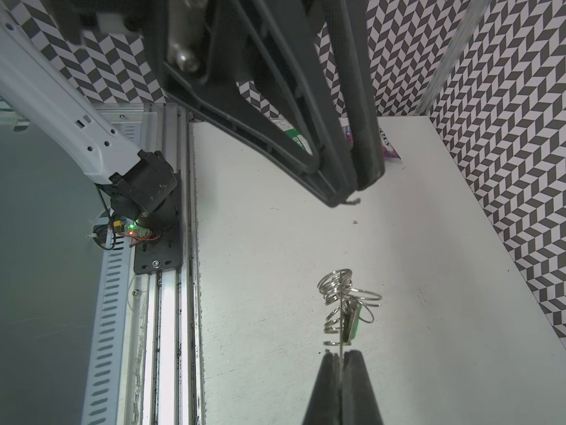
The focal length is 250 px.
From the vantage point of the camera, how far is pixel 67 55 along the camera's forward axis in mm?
562

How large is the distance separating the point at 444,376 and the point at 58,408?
1.908 ft

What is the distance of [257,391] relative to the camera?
383mm

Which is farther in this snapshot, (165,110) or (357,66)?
(165,110)

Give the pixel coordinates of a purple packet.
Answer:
[388, 147]

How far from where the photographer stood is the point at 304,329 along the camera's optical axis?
0.42 m

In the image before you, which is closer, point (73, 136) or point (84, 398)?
point (73, 136)

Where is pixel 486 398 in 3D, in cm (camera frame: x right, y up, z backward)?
(36.0, -31.1, -36.7)

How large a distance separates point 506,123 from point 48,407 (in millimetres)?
933

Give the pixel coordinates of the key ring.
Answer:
(338, 295)

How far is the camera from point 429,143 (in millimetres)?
679

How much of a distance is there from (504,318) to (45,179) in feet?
3.09

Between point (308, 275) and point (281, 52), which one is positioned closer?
point (281, 52)

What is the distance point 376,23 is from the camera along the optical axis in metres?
0.54

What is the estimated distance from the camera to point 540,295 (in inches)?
16.94

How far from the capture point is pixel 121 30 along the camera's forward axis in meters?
0.10

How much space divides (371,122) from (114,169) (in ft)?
1.30

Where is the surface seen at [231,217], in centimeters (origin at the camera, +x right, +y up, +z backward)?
(-9.7, -1.2, -53.1)

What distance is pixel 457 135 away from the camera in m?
0.63
